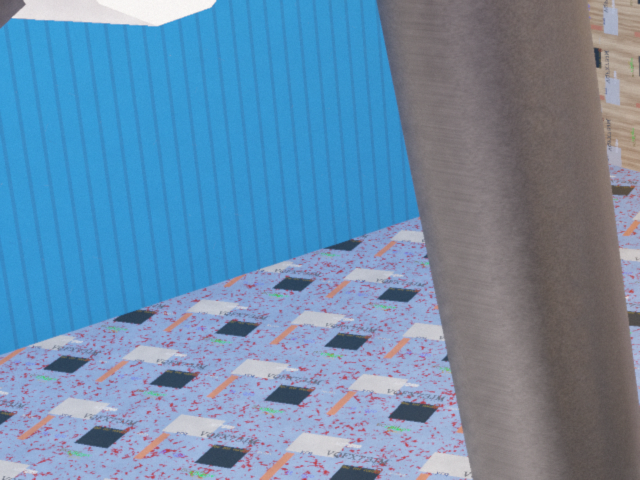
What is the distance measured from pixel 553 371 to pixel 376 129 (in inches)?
132.95

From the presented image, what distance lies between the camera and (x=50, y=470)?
288.7 centimetres

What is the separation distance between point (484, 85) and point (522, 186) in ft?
0.12

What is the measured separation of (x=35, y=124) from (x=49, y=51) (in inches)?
6.14

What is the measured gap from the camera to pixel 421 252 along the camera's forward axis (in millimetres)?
3777

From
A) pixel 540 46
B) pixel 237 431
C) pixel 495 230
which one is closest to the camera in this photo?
pixel 540 46

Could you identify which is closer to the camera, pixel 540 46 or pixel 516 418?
pixel 540 46

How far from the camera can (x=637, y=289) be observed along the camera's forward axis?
344.5cm

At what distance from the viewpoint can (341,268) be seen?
3723mm

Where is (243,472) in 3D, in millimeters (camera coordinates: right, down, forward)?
(-136, 413, 2814)

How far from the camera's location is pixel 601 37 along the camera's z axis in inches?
164.69

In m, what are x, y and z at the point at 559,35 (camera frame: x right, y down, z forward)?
(0.070, -0.060, 0.461)

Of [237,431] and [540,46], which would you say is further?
[237,431]

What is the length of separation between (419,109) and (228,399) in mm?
2659

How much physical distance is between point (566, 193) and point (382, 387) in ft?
8.62

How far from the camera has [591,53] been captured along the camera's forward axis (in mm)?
481

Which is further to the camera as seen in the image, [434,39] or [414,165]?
[414,165]

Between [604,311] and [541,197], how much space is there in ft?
0.18

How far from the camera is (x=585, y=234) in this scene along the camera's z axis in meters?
0.49

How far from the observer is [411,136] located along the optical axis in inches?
19.26

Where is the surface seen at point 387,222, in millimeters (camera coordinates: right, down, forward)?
(169, -44, 3963)

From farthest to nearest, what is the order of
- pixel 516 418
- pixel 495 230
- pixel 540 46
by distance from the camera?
pixel 516 418 > pixel 495 230 > pixel 540 46

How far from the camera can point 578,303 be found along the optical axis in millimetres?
503
